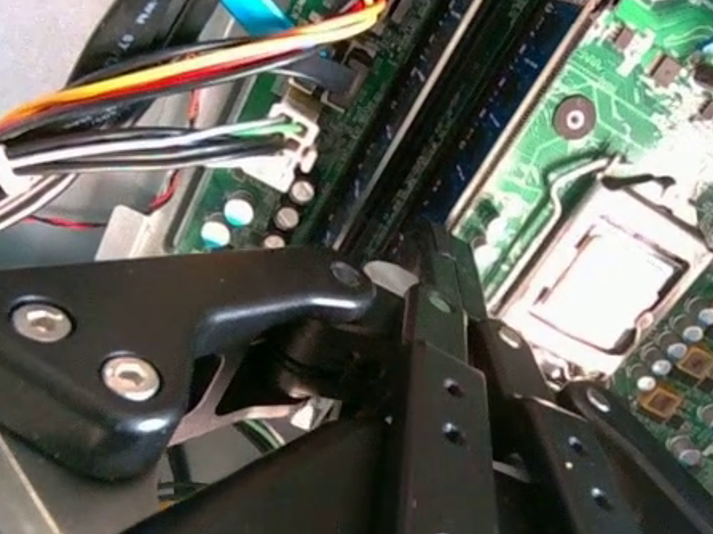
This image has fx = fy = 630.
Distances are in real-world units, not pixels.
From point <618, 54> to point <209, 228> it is 0.12 m.
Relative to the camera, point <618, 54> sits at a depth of 0.16 m.
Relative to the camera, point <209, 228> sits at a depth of 0.18 m.
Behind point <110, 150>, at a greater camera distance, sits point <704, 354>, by 0.07 m.
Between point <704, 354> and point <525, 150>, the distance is 0.09 m.
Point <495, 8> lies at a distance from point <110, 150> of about 0.09 m.
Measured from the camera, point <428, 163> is 0.17 m away.
